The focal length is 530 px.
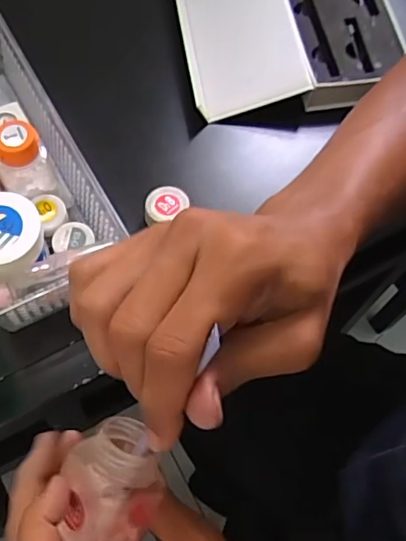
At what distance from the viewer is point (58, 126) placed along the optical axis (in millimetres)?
395

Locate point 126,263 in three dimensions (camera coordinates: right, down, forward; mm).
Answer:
(-37, -3, 247)

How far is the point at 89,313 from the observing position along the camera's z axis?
230mm

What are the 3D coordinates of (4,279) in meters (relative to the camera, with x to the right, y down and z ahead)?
(-0.135, 0.007, 0.345)

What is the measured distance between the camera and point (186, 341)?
0.204 m

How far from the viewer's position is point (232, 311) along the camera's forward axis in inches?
8.34

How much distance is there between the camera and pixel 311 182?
0.324m

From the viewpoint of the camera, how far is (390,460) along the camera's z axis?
1.117 ft

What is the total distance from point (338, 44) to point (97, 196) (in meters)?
0.260

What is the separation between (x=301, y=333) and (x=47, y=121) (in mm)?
277

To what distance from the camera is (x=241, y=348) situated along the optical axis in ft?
0.768

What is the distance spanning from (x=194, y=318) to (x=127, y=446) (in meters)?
0.093

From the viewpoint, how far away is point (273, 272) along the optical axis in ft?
0.738

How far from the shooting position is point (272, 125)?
1.597 feet

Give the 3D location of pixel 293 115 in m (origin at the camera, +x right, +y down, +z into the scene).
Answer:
(0.072, -0.129, 0.487)

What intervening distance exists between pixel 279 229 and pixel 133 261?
0.218ft

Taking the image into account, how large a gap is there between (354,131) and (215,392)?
206mm
